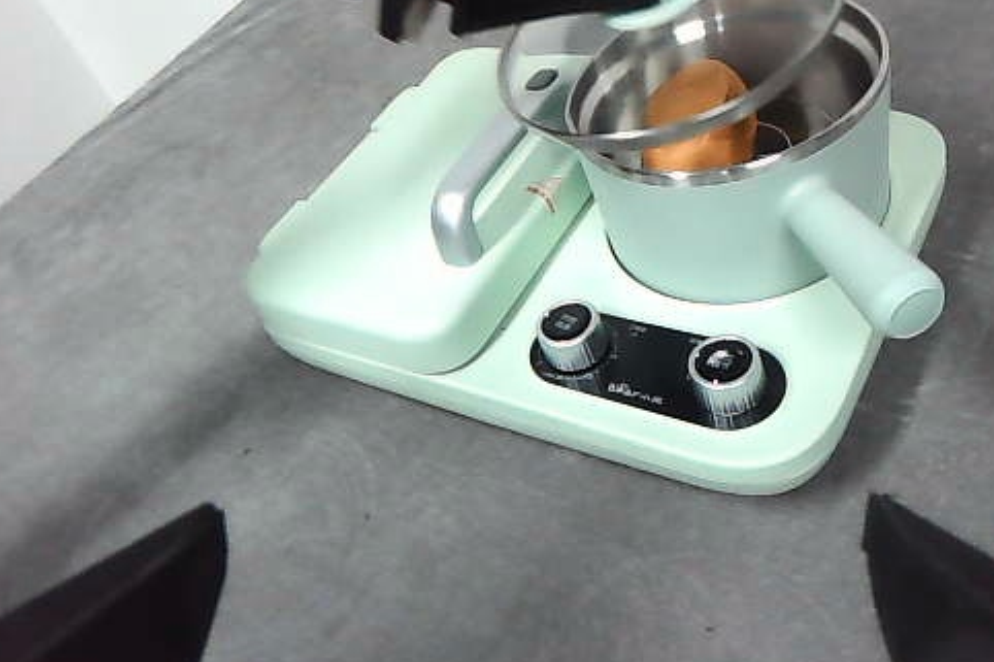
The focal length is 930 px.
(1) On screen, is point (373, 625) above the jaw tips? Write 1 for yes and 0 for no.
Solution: 0
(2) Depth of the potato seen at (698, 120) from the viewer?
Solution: about 42.6 cm
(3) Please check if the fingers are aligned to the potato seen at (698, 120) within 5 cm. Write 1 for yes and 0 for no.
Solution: 0
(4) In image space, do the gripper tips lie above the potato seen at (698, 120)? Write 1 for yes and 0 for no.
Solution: 0
